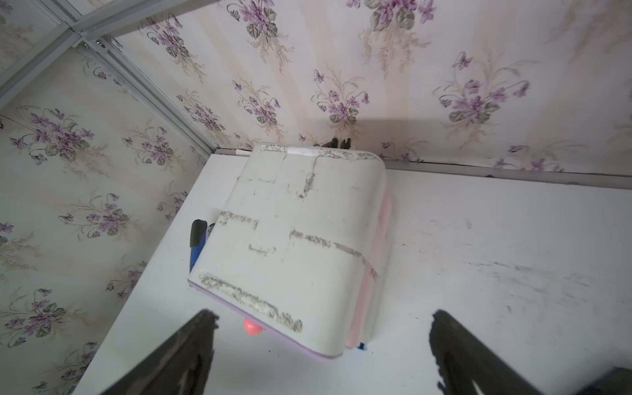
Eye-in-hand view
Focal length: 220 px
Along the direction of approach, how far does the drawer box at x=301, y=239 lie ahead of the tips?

5.0in.

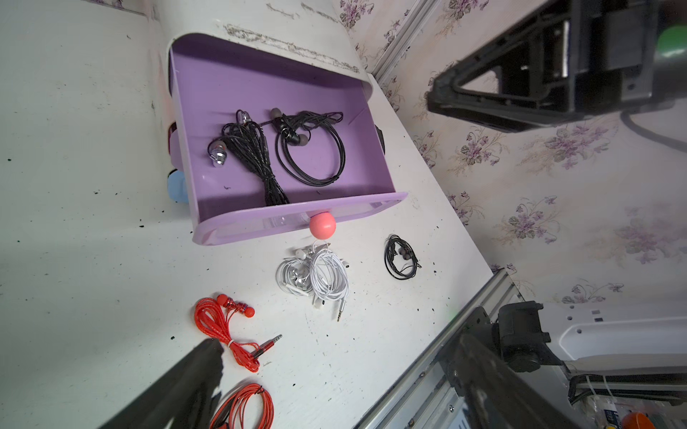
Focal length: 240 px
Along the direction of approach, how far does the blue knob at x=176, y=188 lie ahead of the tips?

8.0in.

